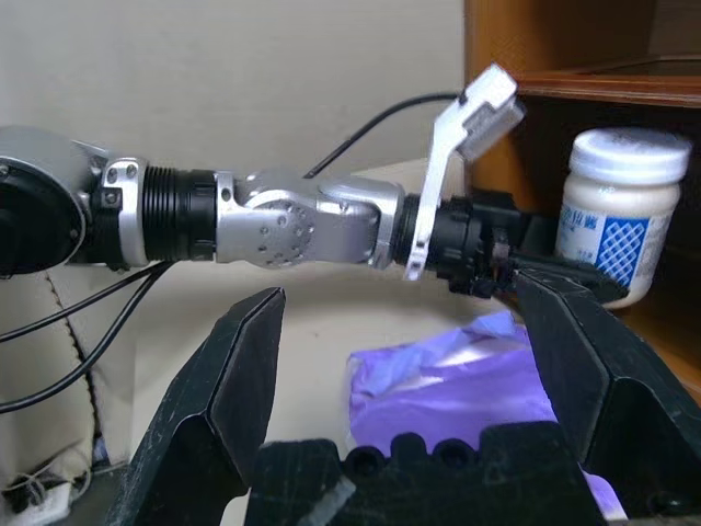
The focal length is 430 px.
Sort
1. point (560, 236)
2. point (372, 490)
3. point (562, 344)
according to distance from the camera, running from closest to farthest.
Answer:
point (372, 490) < point (562, 344) < point (560, 236)

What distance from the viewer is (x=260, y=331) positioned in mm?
90

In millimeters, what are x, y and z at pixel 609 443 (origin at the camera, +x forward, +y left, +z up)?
(71, -43, -30)

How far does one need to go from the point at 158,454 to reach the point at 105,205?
0.188m

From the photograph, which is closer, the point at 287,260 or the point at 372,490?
the point at 372,490

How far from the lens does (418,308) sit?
0.349 m

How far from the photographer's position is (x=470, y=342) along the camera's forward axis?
0.759ft

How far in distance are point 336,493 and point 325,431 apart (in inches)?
7.80

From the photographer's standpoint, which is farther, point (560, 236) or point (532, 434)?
point (560, 236)

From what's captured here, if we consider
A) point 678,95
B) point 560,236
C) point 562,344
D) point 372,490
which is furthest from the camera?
point 560,236

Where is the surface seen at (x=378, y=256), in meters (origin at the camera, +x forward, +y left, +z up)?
(0.258, -0.018, 0.002)

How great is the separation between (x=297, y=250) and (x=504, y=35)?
20.5 centimetres

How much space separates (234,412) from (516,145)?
310mm

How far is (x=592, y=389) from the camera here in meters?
0.071

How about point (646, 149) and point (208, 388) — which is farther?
point (646, 149)

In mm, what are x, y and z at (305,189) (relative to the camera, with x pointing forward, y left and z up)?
(238, 24, 39)

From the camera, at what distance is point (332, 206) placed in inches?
9.34

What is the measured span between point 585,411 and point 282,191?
0.186 meters

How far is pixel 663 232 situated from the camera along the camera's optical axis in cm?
22.0

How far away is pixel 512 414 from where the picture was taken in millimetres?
183

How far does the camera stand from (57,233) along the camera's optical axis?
7.96 inches

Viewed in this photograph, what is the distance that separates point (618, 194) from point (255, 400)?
0.208 m

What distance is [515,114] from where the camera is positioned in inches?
8.92
